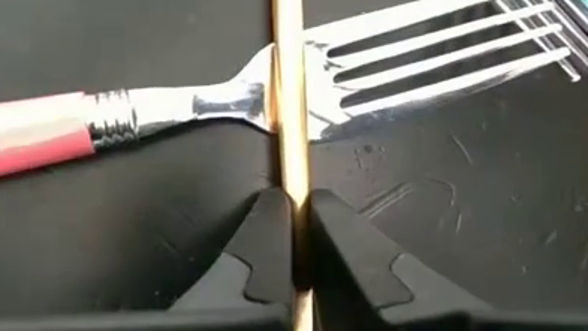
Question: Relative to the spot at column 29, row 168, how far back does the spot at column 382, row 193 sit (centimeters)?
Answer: 2.2cm

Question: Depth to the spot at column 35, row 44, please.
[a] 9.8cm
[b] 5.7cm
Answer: [a] 9.8cm

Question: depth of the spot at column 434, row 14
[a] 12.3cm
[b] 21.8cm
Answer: [a] 12.3cm

